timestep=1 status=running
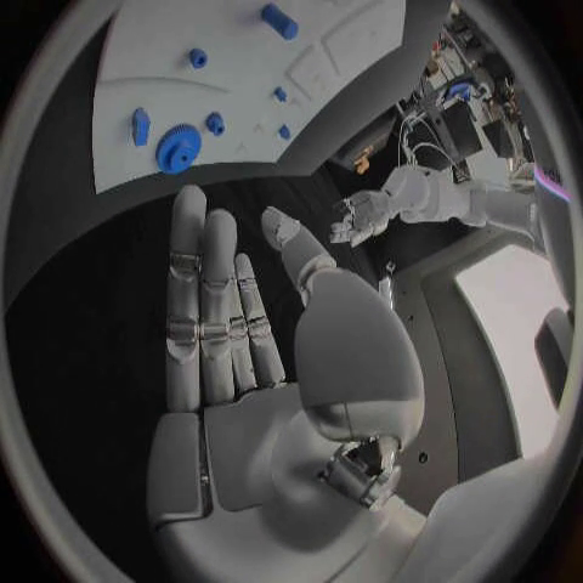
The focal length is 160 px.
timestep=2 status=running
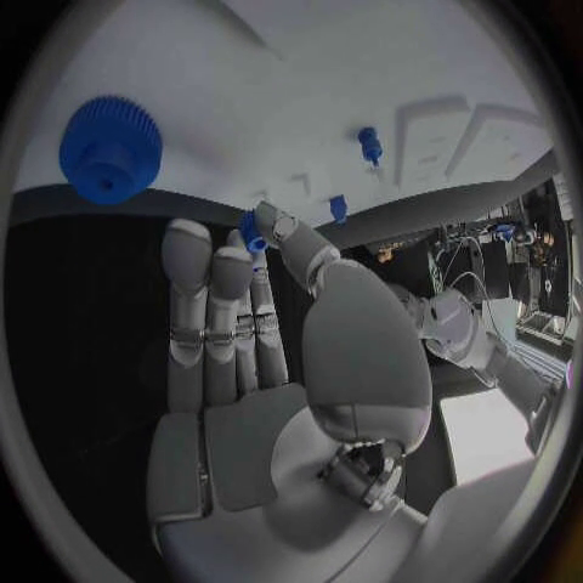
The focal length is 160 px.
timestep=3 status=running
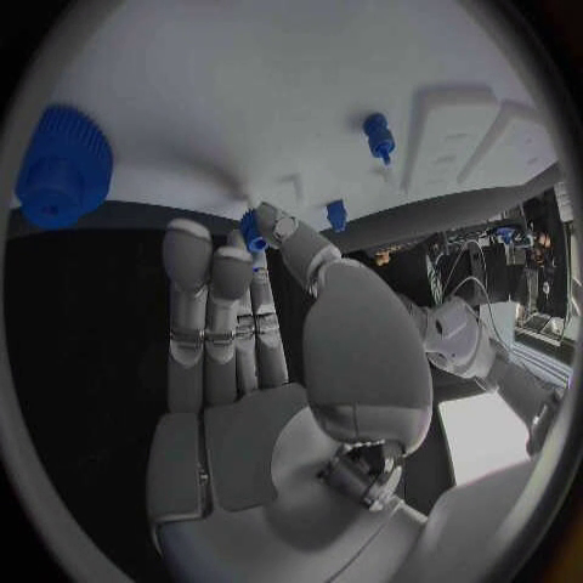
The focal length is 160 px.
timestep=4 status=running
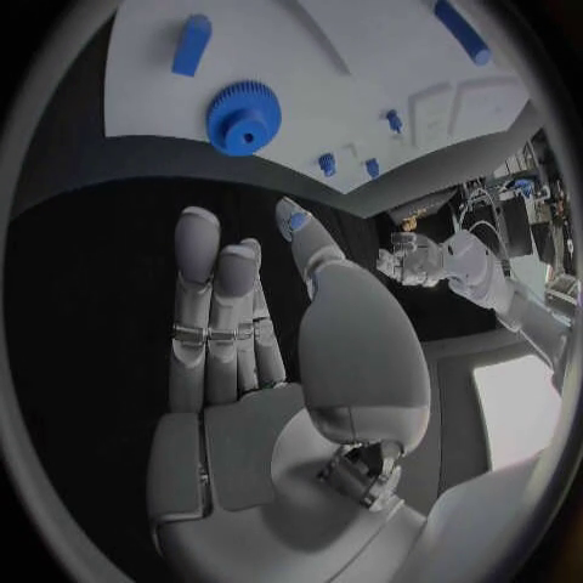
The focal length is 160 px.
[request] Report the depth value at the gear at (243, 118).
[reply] 9 centimetres
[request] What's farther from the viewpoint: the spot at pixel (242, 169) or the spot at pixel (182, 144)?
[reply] the spot at pixel (242, 169)
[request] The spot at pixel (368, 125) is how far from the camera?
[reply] 14 centimetres
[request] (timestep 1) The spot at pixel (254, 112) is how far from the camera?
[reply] 19 centimetres
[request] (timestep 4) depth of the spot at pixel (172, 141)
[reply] 10 centimetres
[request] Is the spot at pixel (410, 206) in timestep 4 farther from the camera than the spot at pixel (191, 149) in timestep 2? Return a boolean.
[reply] true
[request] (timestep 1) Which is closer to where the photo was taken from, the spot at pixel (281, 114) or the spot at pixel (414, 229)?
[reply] the spot at pixel (281, 114)
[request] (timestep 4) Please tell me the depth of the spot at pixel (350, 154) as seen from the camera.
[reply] 19 centimetres
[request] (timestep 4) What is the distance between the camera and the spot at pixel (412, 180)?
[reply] 32 centimetres
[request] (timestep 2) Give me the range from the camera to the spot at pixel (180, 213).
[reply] 15 centimetres
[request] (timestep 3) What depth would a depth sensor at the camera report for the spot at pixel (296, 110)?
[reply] 6 centimetres
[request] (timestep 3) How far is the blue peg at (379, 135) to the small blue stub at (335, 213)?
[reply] 10 centimetres
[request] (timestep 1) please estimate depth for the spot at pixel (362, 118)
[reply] 42 centimetres
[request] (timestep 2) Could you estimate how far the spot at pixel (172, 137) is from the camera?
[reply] 6 centimetres
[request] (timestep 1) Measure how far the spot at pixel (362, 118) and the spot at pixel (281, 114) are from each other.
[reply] 42 centimetres
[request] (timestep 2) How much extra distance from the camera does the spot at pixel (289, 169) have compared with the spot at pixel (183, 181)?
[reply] 2 centimetres
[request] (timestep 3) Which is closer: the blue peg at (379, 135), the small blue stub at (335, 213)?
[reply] the blue peg
